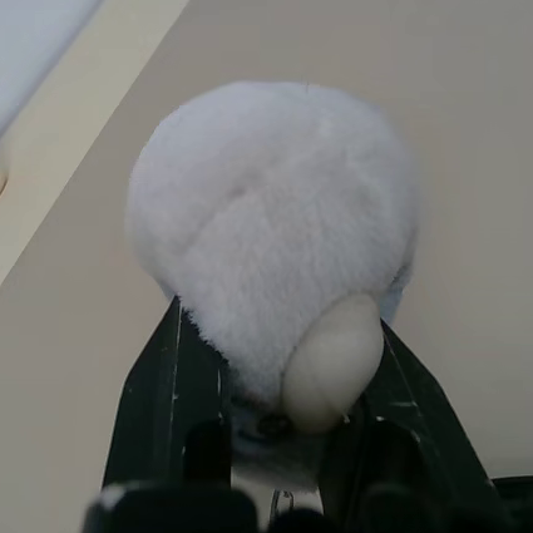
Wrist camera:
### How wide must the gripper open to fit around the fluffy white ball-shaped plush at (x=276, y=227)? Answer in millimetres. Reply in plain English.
The span of the fluffy white ball-shaped plush at (x=276, y=227) from edge to edge is 40 millimetres.

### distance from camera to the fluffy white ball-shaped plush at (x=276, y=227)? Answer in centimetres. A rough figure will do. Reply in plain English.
The fluffy white ball-shaped plush at (x=276, y=227) has a depth from the camera of 7 centimetres.

